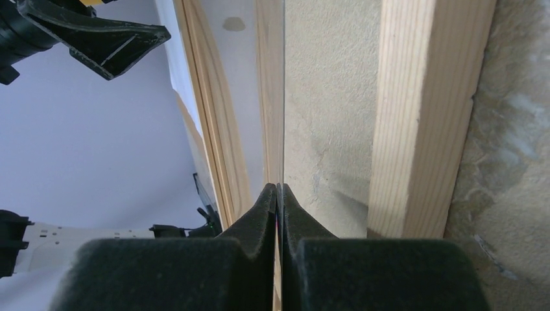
Input: Which lies at a shorter distance from the camera: the point at (351,217) or the point at (111,159)?
Output: point at (351,217)
Input: Using depth, how far is the point at (111,159) from the point at (221,55)? Answer in mm.
Output: 613
Input: how far away is the point at (13,173) from the camera in this shot
Answer in mm.
Output: 666
